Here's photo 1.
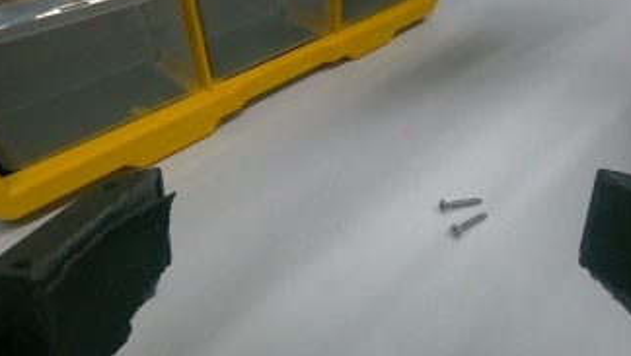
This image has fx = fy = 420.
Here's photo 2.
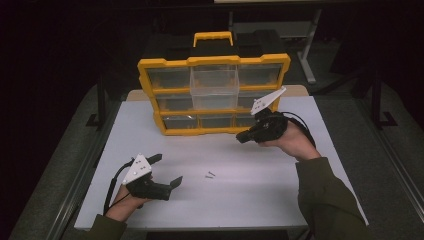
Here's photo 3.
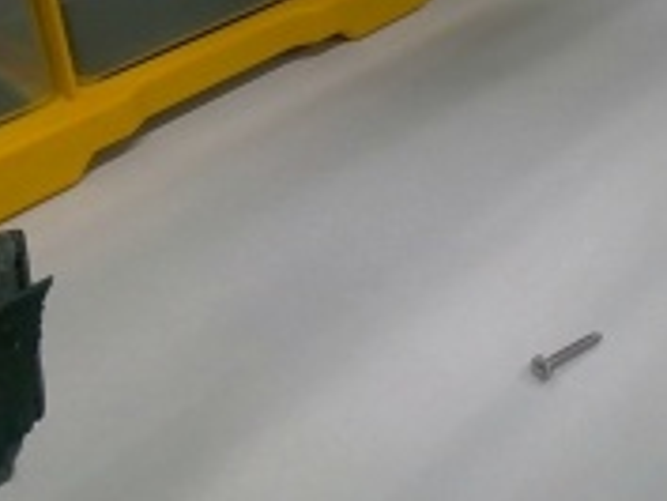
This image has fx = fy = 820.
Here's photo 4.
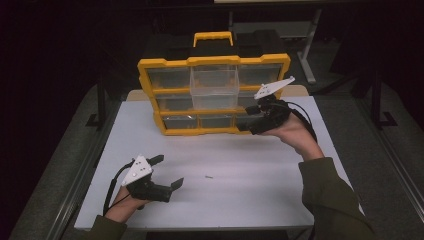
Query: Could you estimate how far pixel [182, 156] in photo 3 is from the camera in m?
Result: 0.291
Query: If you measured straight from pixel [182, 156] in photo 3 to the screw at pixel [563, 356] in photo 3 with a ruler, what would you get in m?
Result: 0.149
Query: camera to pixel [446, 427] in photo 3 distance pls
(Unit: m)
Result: 0.204
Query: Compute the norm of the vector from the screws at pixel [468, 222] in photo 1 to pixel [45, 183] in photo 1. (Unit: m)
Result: 0.216
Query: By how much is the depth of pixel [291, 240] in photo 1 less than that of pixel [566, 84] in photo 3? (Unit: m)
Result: 0.111
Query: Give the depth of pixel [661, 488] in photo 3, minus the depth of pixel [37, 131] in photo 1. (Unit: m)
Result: -0.032
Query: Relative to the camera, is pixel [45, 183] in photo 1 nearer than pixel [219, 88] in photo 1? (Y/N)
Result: Y
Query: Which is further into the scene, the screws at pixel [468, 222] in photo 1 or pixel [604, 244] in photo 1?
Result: screws at pixel [468, 222] in photo 1
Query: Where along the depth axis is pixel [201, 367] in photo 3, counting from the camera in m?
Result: 0.220
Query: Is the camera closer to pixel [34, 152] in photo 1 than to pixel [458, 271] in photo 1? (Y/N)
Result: N
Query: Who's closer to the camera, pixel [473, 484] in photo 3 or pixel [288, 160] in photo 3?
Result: pixel [473, 484] in photo 3
